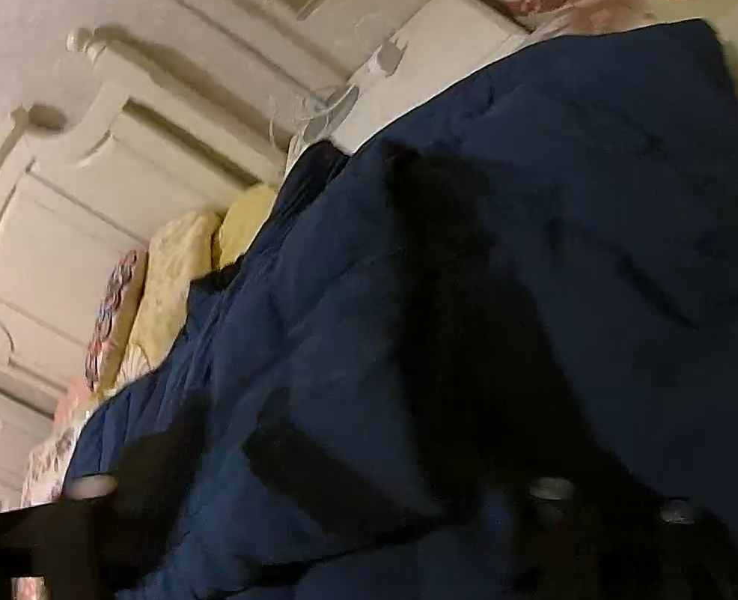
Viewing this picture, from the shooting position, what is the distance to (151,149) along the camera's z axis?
3.040 ft

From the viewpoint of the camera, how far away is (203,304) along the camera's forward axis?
14.16 inches

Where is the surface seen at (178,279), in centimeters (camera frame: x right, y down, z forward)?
(-39.4, -4.2, 90.1)

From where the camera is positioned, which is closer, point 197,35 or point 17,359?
point 197,35

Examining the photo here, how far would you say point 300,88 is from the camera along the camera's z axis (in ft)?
2.926

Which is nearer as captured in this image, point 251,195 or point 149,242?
point 251,195

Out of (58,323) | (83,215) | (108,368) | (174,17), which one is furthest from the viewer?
(58,323)

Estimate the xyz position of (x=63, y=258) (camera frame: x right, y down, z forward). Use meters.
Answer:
(-0.890, -0.117, 1.137)

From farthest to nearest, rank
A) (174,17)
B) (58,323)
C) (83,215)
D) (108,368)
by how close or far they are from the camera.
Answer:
(58,323) > (83,215) > (108,368) > (174,17)

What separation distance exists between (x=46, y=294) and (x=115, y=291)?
0.551 meters

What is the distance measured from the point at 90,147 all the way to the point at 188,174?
25.6 centimetres

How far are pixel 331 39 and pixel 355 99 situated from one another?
0.578ft

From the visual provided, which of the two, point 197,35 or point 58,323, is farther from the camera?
point 58,323

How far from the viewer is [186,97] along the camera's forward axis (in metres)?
0.851

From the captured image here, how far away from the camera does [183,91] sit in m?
0.848

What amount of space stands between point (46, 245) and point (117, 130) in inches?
19.09

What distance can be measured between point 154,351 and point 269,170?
0.471 metres

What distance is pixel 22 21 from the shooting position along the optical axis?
2.189 feet

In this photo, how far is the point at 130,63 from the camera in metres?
0.755

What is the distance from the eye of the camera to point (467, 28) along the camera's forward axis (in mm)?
609

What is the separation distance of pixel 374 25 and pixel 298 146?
306 mm

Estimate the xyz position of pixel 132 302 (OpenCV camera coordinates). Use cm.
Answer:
(-52.1, 1.0, 93.0)

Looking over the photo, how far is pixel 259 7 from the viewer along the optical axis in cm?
77.0
